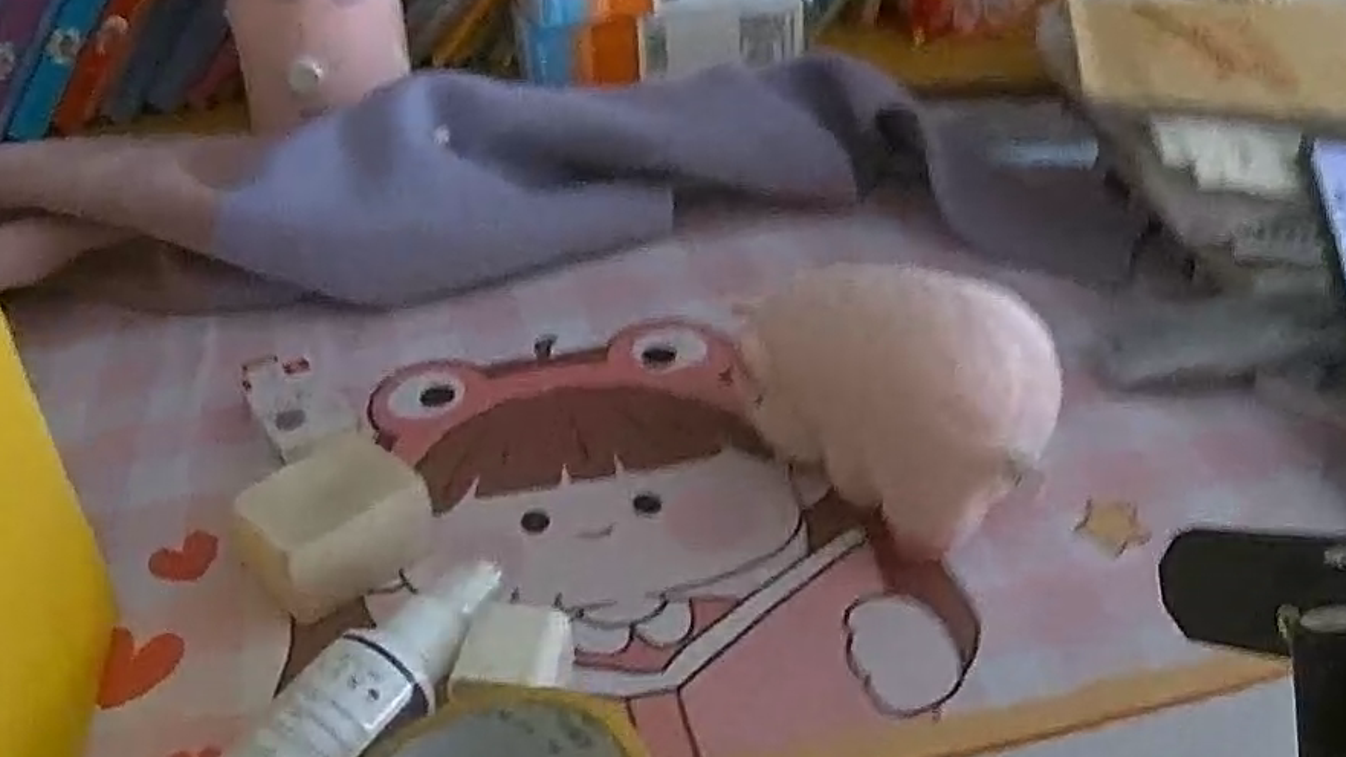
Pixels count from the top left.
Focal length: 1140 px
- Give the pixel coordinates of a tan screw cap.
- I don't see a tan screw cap.
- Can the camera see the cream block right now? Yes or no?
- Yes.
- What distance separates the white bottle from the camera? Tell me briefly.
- The camera is 10.8 inches from the white bottle.
